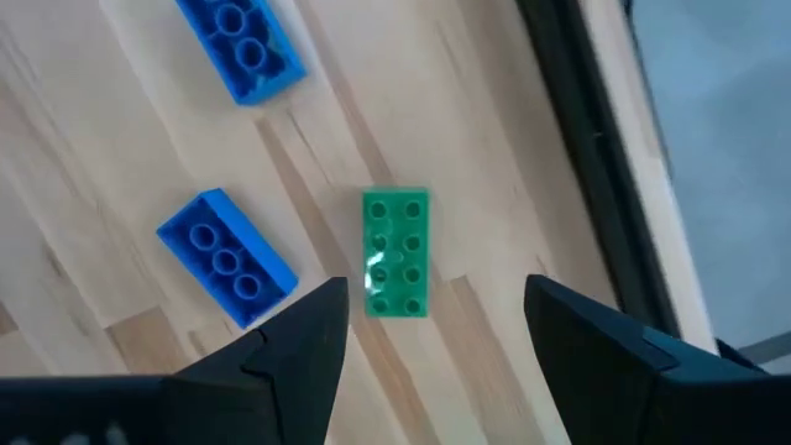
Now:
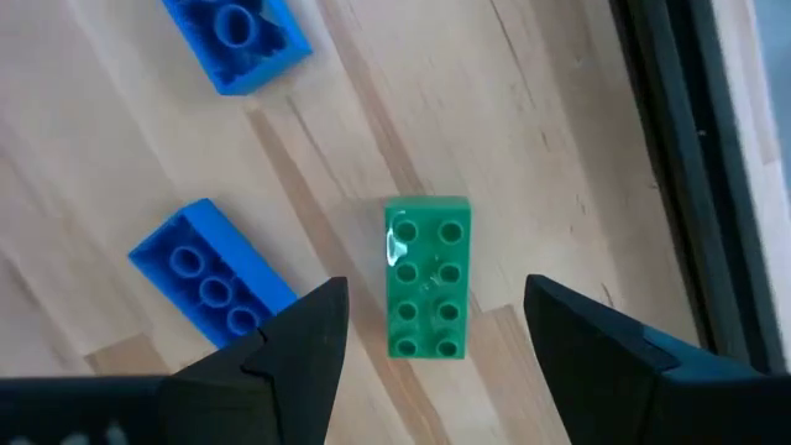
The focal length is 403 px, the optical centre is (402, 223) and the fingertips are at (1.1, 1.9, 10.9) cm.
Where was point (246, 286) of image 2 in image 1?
[251, 256]
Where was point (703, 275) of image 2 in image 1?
[609, 245]
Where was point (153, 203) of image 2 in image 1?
[175, 192]
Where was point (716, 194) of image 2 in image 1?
[612, 180]
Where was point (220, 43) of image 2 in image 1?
[238, 65]
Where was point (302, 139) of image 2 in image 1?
[298, 141]
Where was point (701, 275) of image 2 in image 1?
[608, 245]
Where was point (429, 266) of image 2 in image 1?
[396, 237]
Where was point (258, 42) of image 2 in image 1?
[267, 65]
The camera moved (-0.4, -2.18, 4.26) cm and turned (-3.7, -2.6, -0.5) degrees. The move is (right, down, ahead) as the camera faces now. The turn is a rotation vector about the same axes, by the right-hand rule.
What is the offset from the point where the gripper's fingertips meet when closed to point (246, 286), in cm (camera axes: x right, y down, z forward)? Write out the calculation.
In image 1: (251, 256)
Lens distortion: small
With the camera's turn undone = (251, 256) rotated by (3.7, 2.6, 0.5) degrees = (272, 228)
Disparity in y = 228 - 286 = -58 px
Pixels from centre = 228 - 223 = 5 px
Depth = (focal length * move down - pixels from centre * move ahead) / disparity = (403 * (-2.18) - 5 * 4.26) / (-58) = (-878.54 - 21.3) / (-58) = -899.84 / (-58) = 15.5 cm
Right of the camera = (x - centre x) * depth / focal length = (246 - 402) * 15.5 / 403 = -6.0 cm
Down from the camera = (y - centre y) * depth / focal length = (286 - 223) * 15.5 / 403 = 2.4 cm
From the fingertips = (right, down, depth) - fingertips = (-6.0, 2.4, 15.5) - (1.1, 1.9, 10.9) = (-7.1, 0.5, 4.6) cm
Would the fingertips close on that exact spot? no
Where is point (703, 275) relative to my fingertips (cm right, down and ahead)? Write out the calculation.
In image 1: (609, 245)
Lens distortion: small
With the camera's turn undone = (609, 245) rotated by (3.7, 2.6, 0.5) degrees = (632, 221)
Disparity in x = 632 - 703 = -71 px
Pixels from centre = 632 - 402 = 230 px
Depth = (focal length * move right - pixels from centre * move ahead) / disparity = (403 * (-0.4) - 230 * 4.26) / (-71) = (-161.2 - 979.8) / (-71) = -1141 / (-71) = 16.1 cm
Right of the camera ~ 12.2 cm
Down from the camera ~ 2.1 cm
From the fingertips = (right, down, depth) - fingertips = (12.2, 2.1, 16.1) - (1.1, 1.9, 10.9) = (11.1, 0.2, 5.2) cm
Would the fingertips close on that exact spot? no
